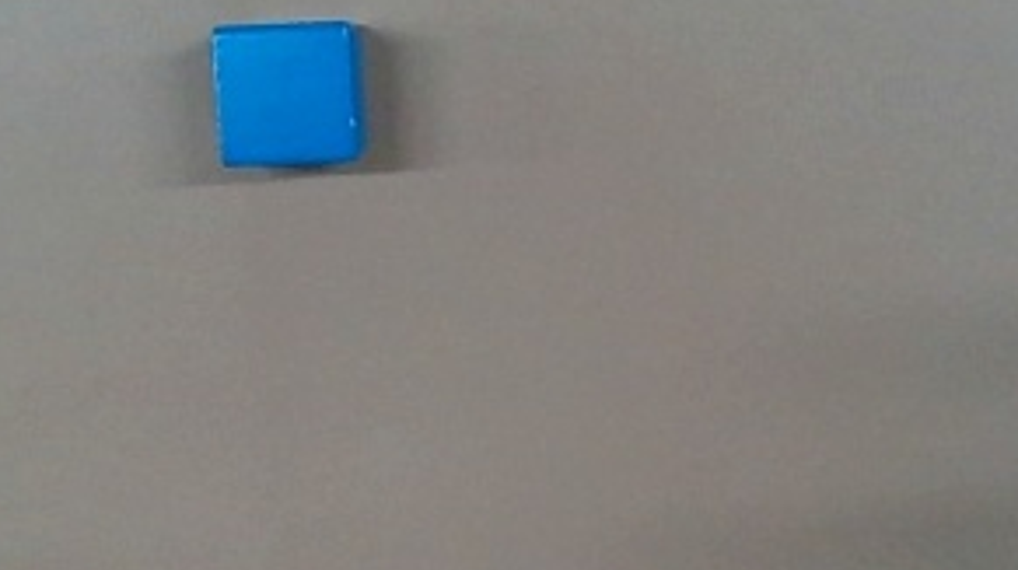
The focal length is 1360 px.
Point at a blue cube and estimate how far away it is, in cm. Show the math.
Position in the image: (288, 78)
Edge pixels: (213, 99), (360, 91)
Apparent size = sqrt((360 - 213)**2 + (99 - 91)**2) = 147 px
Real size ~ 5.3 cm
Distance from the camera = focal length * real size / apparent size = 1360 * 5.3 / 147 = 49.0 cm
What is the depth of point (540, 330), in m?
0.556
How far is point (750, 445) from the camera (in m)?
0.567
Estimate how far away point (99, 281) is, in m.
0.555
